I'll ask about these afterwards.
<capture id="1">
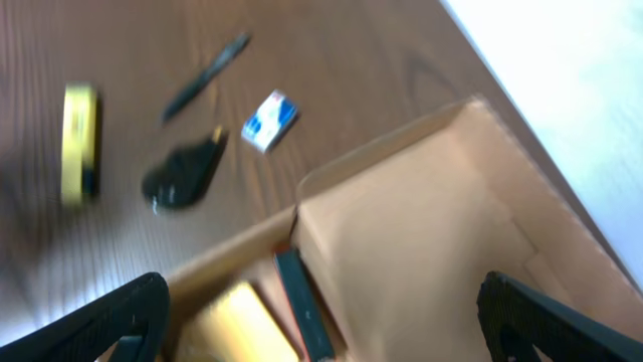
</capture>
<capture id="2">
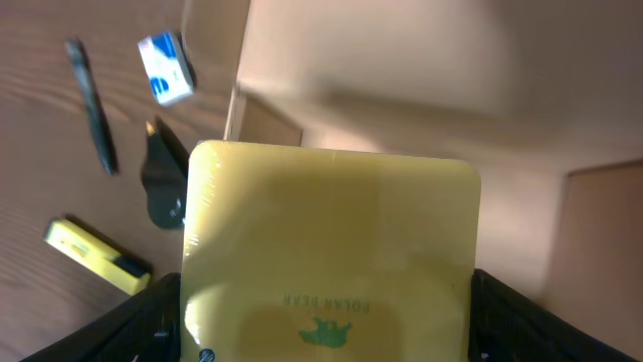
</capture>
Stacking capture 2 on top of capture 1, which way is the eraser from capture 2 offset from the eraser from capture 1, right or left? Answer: left
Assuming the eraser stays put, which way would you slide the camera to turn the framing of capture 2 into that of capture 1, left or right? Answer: left
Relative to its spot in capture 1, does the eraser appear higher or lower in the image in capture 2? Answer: higher
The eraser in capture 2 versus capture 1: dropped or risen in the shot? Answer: risen
